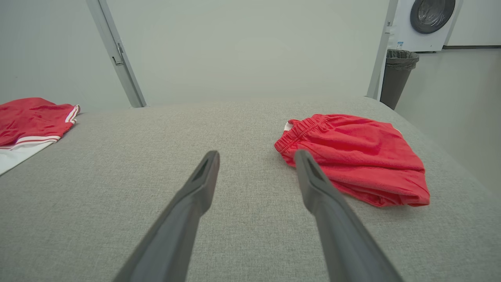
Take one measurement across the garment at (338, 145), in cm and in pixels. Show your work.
True span ≈ 18.8 cm
Edges: (287, 124), (425, 183)
Apparent span = √((425 - 287)² + (183 - 124)²) = 150 px
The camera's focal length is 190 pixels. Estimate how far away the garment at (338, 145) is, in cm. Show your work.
Distance = focal length × true span / apparent span = 190 × 18.8 / 150 = 23.8 cm
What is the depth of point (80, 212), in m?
0.233
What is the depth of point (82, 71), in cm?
75.2
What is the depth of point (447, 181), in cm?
23.3
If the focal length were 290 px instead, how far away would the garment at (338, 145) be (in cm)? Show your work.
Distance = focal length × true span / apparent span = 290 × 18.8 / 150 = 36.3 cm
